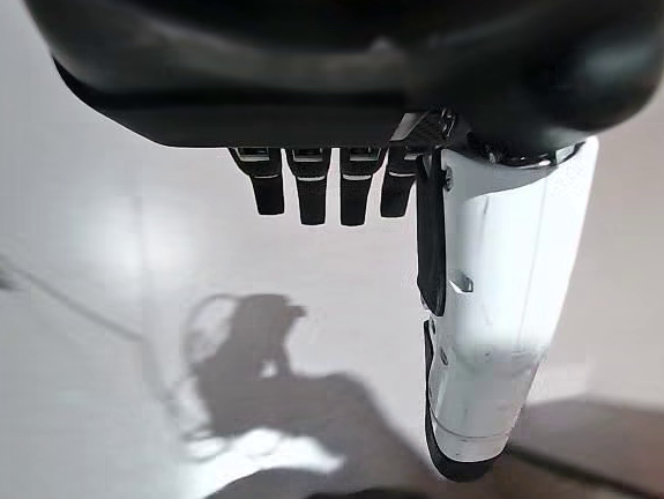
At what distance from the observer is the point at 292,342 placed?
596 mm

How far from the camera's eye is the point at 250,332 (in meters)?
0.592

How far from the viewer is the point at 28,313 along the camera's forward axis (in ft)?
1.833

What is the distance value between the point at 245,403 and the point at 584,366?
1.922ft

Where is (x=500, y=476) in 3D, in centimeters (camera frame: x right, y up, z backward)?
(25.7, -34.6, -57.0)

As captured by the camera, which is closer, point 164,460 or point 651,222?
point 164,460

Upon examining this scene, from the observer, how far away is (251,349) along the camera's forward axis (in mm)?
583

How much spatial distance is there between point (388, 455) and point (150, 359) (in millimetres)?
379

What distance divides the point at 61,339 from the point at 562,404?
2.619ft

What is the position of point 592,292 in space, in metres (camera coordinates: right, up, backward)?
(0.506, -0.084, -0.721)

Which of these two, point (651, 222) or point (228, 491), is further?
point (651, 222)

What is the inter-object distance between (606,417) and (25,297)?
0.953 metres

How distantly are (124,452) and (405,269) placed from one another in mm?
506

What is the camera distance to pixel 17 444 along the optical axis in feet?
1.655

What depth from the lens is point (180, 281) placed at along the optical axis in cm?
60.6

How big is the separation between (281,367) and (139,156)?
451 millimetres

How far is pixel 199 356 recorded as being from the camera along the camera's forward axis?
0.568 meters

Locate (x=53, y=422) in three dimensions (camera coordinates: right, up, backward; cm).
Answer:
(-37.9, -23.5, -51.6)

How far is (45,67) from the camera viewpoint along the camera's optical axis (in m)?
0.718

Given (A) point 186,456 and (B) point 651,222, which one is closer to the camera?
(A) point 186,456

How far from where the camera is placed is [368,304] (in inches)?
25.23
